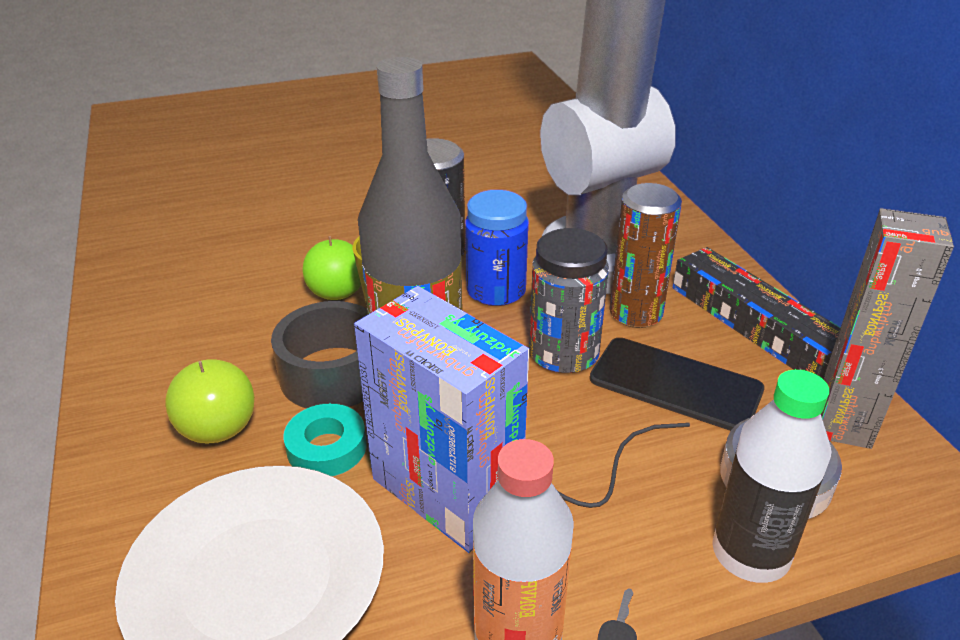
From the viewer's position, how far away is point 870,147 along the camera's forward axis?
0.978 m

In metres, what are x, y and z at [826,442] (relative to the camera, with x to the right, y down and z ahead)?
(0.217, 0.077, 0.522)

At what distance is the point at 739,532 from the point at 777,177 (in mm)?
724

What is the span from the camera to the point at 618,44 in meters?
0.714

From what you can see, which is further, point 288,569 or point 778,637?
point 778,637

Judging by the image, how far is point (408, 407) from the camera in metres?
0.565

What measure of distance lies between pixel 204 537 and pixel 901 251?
0.535 meters

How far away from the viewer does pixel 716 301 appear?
0.815 m

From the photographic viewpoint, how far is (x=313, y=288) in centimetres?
82.6

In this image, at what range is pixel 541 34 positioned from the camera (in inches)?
135.03

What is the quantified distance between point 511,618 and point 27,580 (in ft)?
3.863

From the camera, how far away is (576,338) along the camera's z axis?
2.389 feet

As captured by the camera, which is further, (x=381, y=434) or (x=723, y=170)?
(x=723, y=170)

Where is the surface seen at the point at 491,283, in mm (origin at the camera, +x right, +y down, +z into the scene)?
(11, -36, 818)

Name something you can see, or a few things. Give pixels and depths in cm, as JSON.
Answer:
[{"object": "bottle", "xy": [521, 549], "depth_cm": 45.5}, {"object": "jar", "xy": [496, 247], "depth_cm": 79.2}]

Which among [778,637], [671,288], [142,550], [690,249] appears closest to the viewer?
[142,550]

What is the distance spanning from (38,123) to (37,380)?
138.4 centimetres

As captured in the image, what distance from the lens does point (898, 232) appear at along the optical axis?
577 mm
